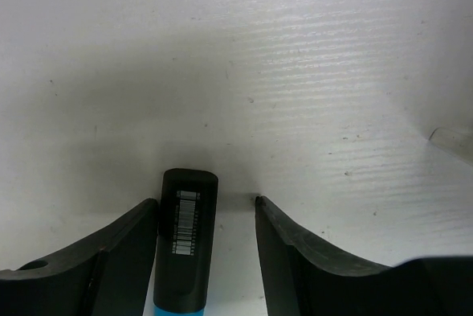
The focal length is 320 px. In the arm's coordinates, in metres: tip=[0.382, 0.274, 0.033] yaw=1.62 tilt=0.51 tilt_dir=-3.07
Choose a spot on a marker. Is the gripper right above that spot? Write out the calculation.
Marker: at (189, 190)
Going straight down, the gripper lands at: (206, 204)
Offset right in the picture ~ -0.006 m
Offset up in the picture ~ 0.013 m
Picture right, in the arm's axes = (cos(yaw), sin(yaw)) = (cos(1.62), sin(1.62)) = (-0.049, 0.999)
Picture up, in the arm's axes = (-sin(yaw), cos(yaw)) = (-0.999, -0.049)
Move = offset right * picture right + offset up * picture up = -0.006 * (-0.049, 0.999) + 0.013 * (-0.999, -0.049) = (-0.013, -0.007) m
Target = tip + move = (0.382, 0.274) + (-0.013, -0.007) = (0.369, 0.267) m
Length of the move = sqrt((-0.013)**2 + (-0.007)**2) = 0.015 m
Lined up (within 0.02 m)? 0.015 < 0.02, so yes
